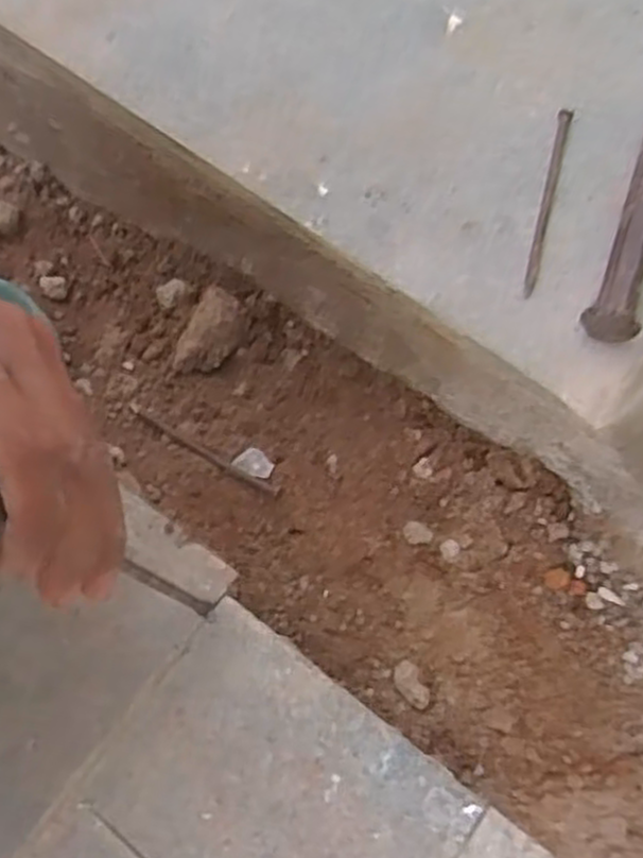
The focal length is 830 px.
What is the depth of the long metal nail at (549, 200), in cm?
39.0
